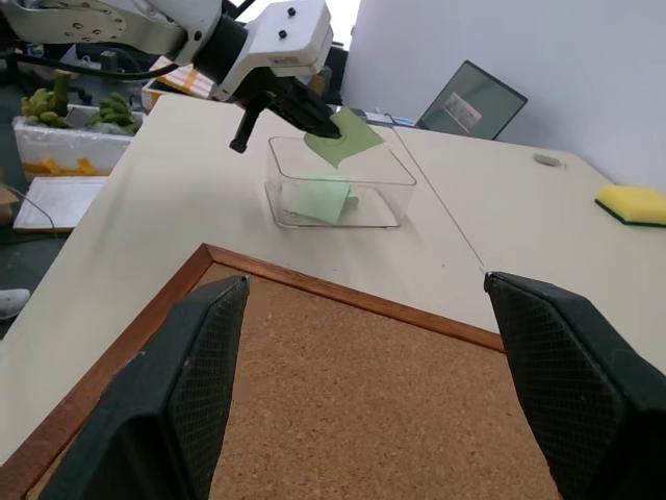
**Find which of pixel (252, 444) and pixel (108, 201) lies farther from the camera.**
The more distant is pixel (108, 201).

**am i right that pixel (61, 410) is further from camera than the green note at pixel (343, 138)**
Nope.

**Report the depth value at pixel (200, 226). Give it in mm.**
Around 384 millimetres.

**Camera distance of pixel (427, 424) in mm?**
It's 249 millimetres away.

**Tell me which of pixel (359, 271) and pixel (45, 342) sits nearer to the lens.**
Pixel (45, 342) is closer.

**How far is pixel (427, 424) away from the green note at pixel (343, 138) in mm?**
Roughly 258 millimetres.

